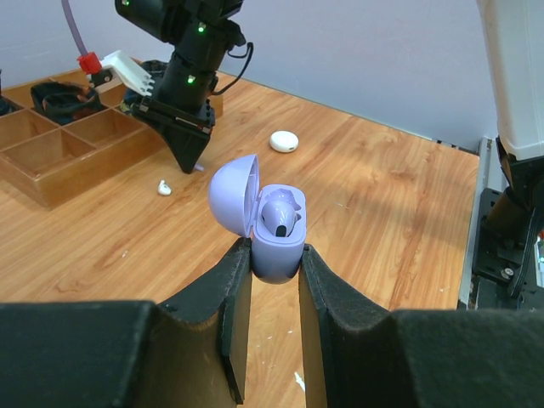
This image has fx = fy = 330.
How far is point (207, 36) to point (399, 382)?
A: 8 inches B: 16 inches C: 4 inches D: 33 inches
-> B
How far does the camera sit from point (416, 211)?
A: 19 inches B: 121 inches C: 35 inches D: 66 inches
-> A
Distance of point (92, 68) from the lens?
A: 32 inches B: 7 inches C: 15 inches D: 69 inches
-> C
